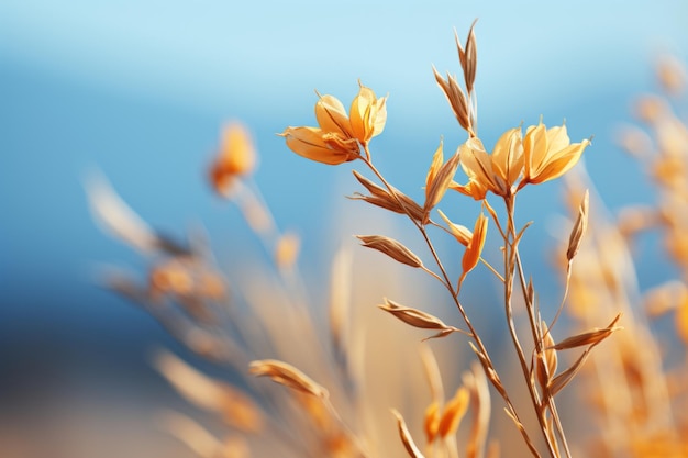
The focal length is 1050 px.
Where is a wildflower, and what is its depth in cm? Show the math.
Position in the image: (340, 129)
Opposite edges: (292, 151), (385, 105)
Apparent size = √((385 − 292)² + (151 − 105)²) = 104 px
Real size ≈ 2.6 cm
Distance = focal length × real size ÷ apparent size = 1050 × 2.6 ÷ 104 = 26.2 cm
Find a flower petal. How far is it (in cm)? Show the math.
Position in the image: (313, 145)
Opposite edges: (284, 132), (352, 159)
Apparent size = √((352 − 284)² + (159 − 132)²) = 73 px
Real size ≈ 1.9 cm
Distance = focal length × real size ÷ apparent size = 1050 × 1.9 ÷ 73 = 27.3 cm
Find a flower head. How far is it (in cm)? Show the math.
Position in the image: (518, 160)
Opposite edges: (452, 183), (588, 141)
Apparent size = √((588 − 452)² + (183 − 141)²) = 142 px
Real size ≈ 3.6 cm
Distance = focal length × real size ÷ apparent size = 1050 × 3.6 ÷ 142 = 26.6 cm
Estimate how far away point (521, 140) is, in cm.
26.7
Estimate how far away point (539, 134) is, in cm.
26.3
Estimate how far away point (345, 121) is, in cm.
27.0
